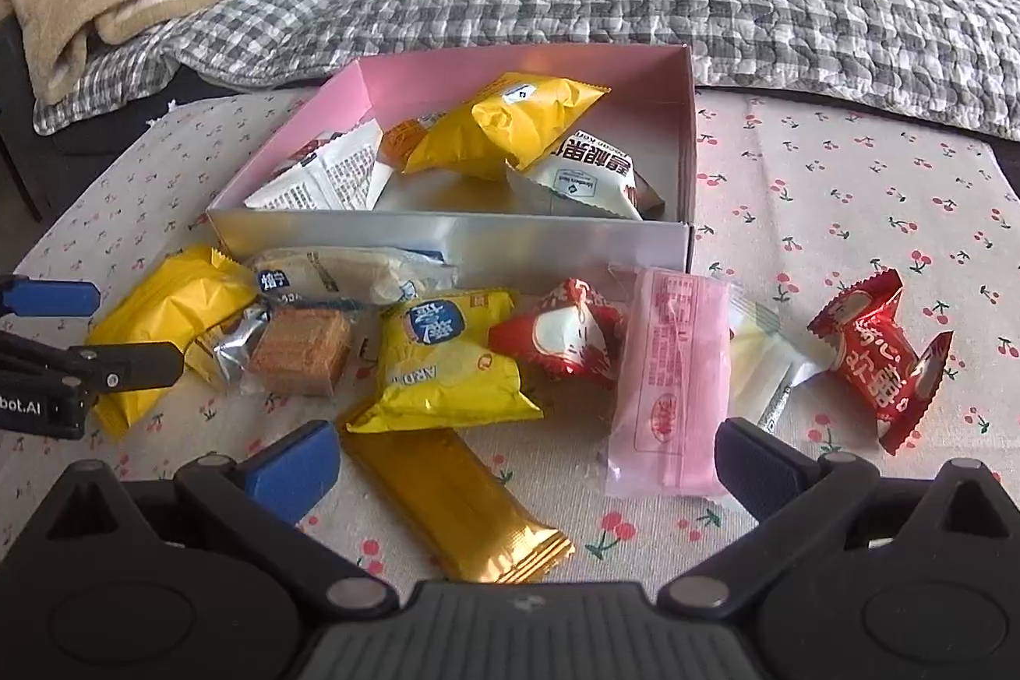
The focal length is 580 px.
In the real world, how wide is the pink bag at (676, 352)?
Looks like 3.6 cm.
